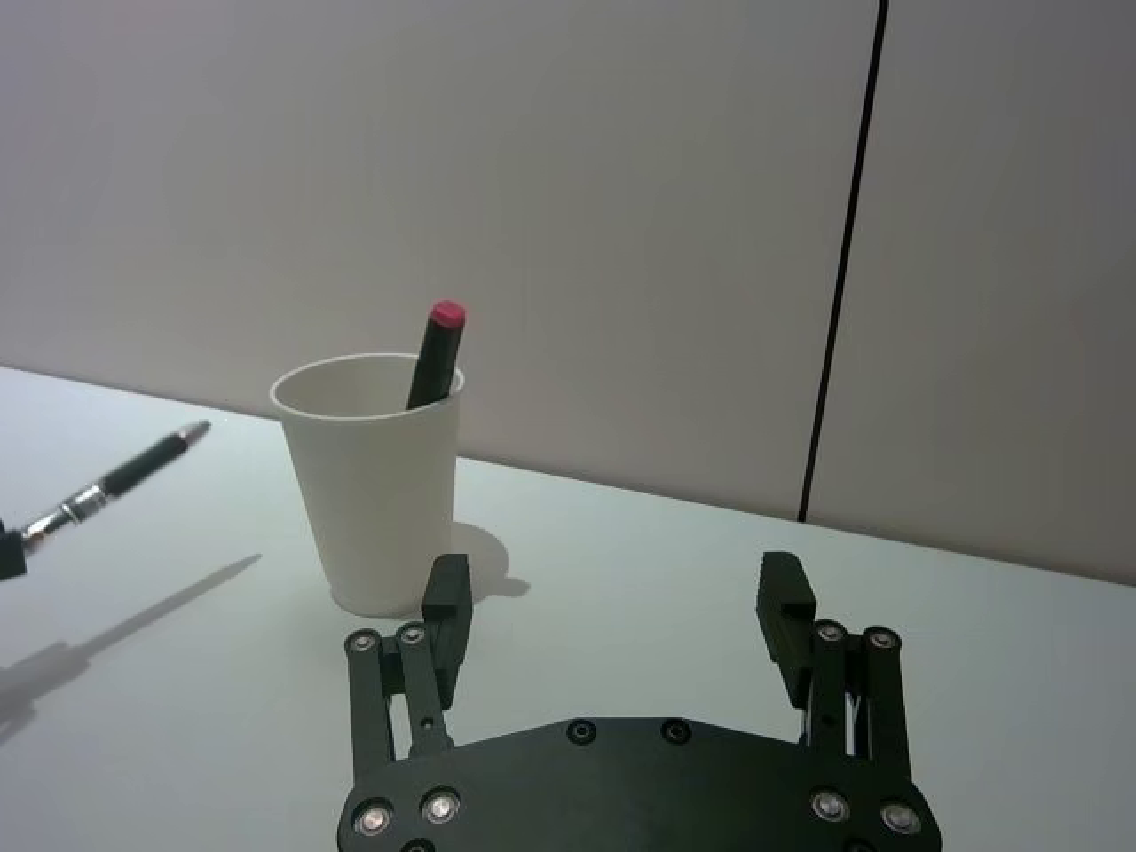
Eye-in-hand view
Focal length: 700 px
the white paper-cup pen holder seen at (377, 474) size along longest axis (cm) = 13.0
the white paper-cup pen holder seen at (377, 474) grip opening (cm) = 6.8
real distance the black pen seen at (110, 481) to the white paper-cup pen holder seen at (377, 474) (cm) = 12.4
